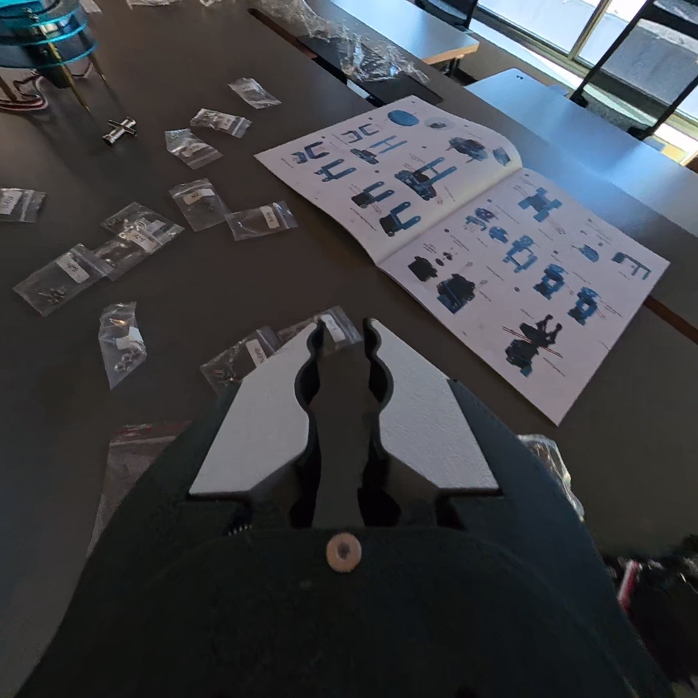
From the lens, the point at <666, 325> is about 30.1 cm away.
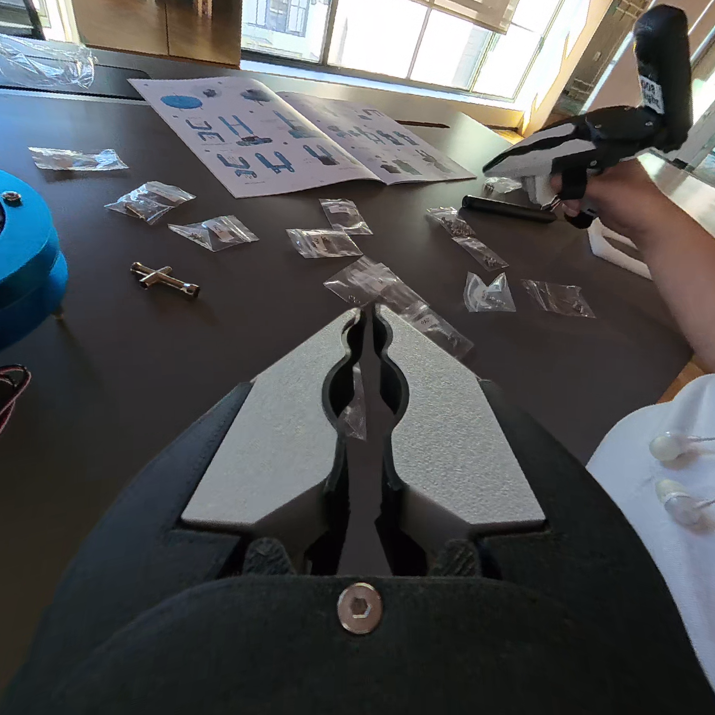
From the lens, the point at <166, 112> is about 43.8 cm away.
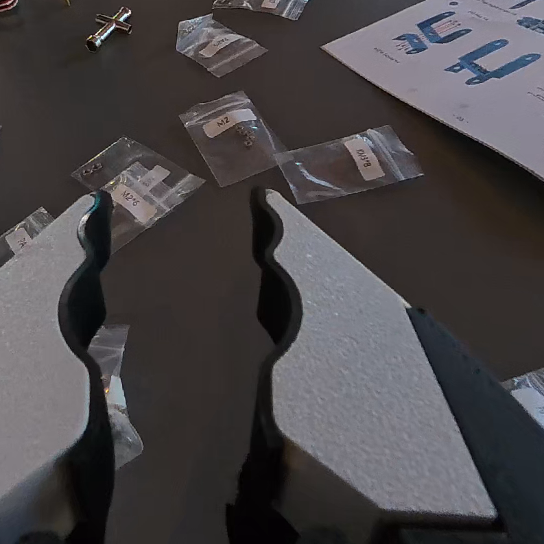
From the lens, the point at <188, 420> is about 20.7 cm away.
